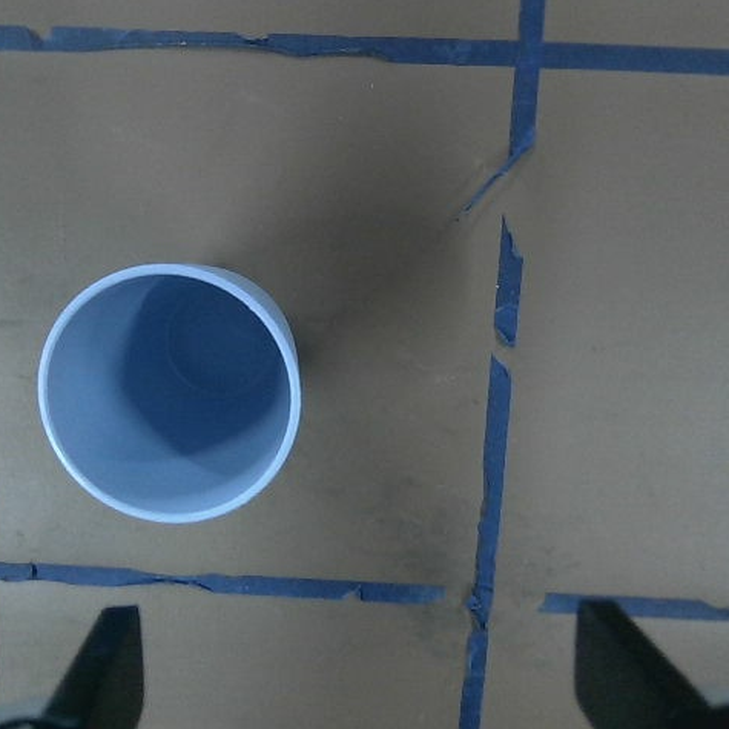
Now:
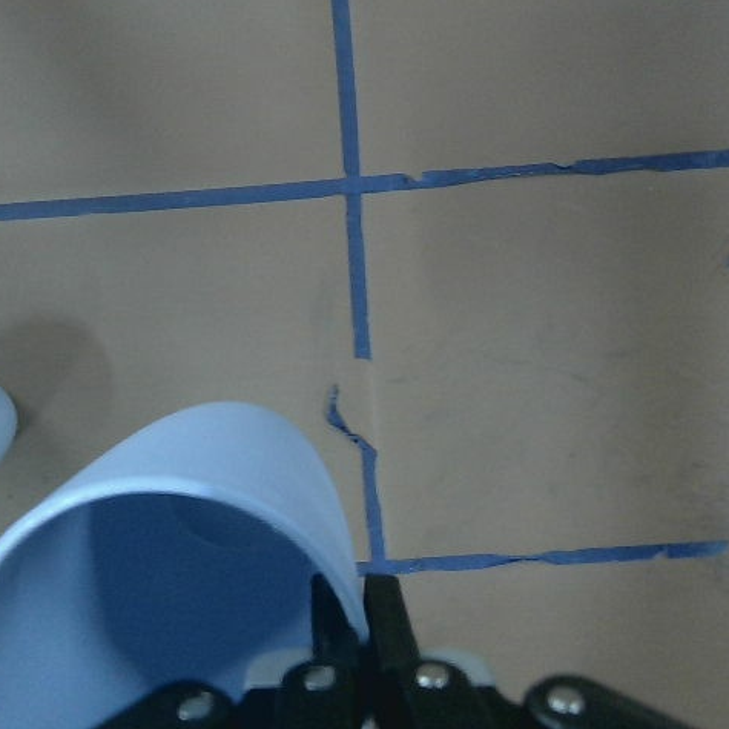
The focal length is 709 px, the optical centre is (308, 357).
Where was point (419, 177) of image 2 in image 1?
[47, 34]
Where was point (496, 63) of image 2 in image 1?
out of view
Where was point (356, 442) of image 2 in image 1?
out of view
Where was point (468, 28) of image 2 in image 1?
out of view
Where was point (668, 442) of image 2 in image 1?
[371, 447]
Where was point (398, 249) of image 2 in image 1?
[14, 135]
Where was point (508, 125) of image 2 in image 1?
out of view
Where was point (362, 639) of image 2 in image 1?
on the gripper
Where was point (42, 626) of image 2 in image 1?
out of view
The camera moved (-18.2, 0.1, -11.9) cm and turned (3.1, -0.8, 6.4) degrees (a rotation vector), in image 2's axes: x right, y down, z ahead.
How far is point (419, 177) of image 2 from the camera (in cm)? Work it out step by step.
Match in image 1: (47, 34)
Lens distortion: small
Without the rotation = (47, 34) rotated by (-3.1, 0.8, -6.4) degrees = (32, 110)
Parallax in x = 32 - 419 = -387 px
Pixels from centre = 32 - 308 = -276 px
Depth = (focal length * move right - pixels from centre * move ahead) / parallax = (709 * (-18.2) - (-276) * (-11.9)) / (-387) = (-12903.8 - 3284.4) / (-387) = -16188.2 / (-387) = 41.8 cm
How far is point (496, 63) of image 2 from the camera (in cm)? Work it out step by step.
Match in image 1: out of view, so can't triangulate
Depth: about 40.8 cm
